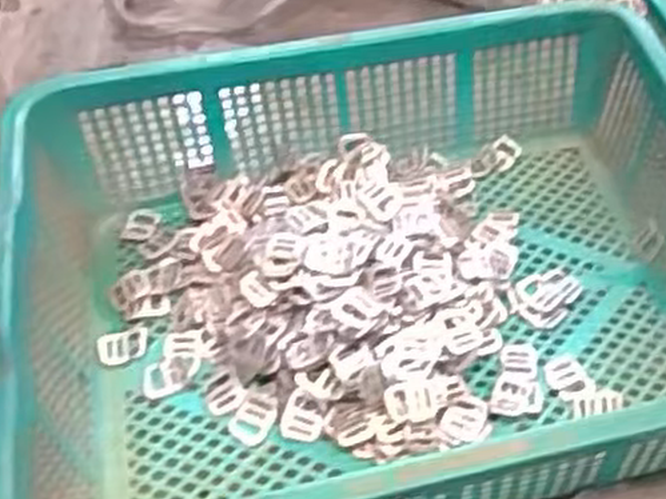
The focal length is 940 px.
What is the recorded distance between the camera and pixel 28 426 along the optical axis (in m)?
0.548

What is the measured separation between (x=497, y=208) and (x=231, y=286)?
218 millimetres

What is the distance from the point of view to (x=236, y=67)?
0.708 meters

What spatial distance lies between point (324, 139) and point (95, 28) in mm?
302

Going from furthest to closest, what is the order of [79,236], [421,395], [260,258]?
[79,236], [260,258], [421,395]

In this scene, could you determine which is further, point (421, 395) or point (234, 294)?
point (234, 294)

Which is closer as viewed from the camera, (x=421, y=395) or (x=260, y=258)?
(x=421, y=395)

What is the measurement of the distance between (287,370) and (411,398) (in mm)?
88

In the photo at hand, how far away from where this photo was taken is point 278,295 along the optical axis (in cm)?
65.8

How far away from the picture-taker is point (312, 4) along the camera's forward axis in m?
0.938

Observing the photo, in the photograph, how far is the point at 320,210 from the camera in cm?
69.9

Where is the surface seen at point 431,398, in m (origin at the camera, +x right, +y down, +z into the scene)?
(0.065, 0.097, 0.610)

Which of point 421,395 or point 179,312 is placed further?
point 179,312

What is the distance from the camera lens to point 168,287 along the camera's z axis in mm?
712

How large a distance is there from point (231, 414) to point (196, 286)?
107 millimetres

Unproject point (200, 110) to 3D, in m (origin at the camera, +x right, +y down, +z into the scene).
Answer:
(-0.098, -0.106, 0.730)

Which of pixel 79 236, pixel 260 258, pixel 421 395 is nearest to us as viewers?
pixel 421 395

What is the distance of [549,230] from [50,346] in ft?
1.220

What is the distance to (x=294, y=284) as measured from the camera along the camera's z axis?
2.143 feet

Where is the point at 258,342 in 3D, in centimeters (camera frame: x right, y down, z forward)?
(-4.9, 6.2, 64.6)

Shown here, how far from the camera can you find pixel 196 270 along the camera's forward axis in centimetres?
71.2

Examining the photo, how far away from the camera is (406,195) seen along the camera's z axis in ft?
2.334

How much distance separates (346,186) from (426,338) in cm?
15.0
